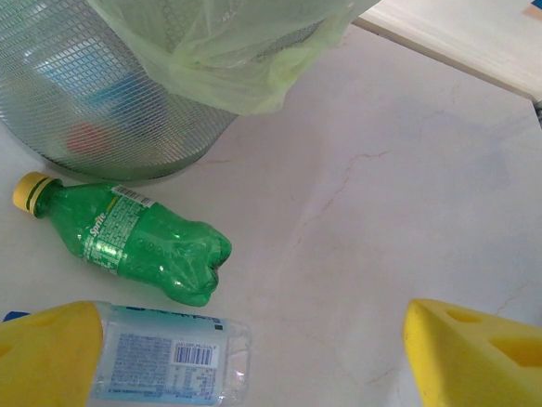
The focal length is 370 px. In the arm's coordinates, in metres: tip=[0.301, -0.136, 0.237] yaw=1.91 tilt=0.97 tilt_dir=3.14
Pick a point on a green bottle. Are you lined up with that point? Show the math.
Green bottle: at (113, 228)
Going straight down, the gripper lands at: (137, 342)
Offset right in the picture: about -0.024 m
Offset up in the picture: about 0.071 m
Picture right, in the arm's axes = (cos(yaw), sin(yaw)) = (cos(1.91), sin(1.91)) = (-0.333, 0.943)
Picture up, in the arm's axes = (-sin(yaw), cos(yaw)) = (-0.943, -0.333)
Move = offset right * picture right + offset up * picture up = -0.024 * (-0.333, 0.943) + 0.071 * (-0.943, -0.333) = (-0.059, -0.046) m
Target = tip + move = (0.301, -0.136) + (-0.059, -0.046) = (0.242, -0.182) m
Distance to move = sqrt((-0.059)^2 + (-0.046)^2) = 0.075 m
Lined up (within 0.02 m)? 0.075 >= 0.02, so no
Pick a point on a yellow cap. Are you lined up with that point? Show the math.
Yellow cap: at (29, 188)
Going straight down, the gripper lands at: (137, 342)
Offset right in the picture: about -0.084 m
Offset up in the picture: about 0.102 m
Picture right, in the arm's axes = (cos(yaw), sin(yaw)) = (cos(1.91), sin(1.91)) = (-0.333, 0.943)
Picture up, in the arm's axes = (-sin(yaw), cos(yaw)) = (-0.943, -0.333)
Move = offset right * picture right + offset up * picture up = -0.084 * (-0.333, 0.943) + 0.102 * (-0.943, -0.333) = (-0.068, -0.113) m
Target = tip + move = (0.301, -0.136) + (-0.068, -0.113) = (0.233, -0.249) m
Distance to move = sqrt((-0.068)^2 + (-0.113)^2) = 0.132 m
Lined up (within 0.02 m)? 0.132 >= 0.02, so no
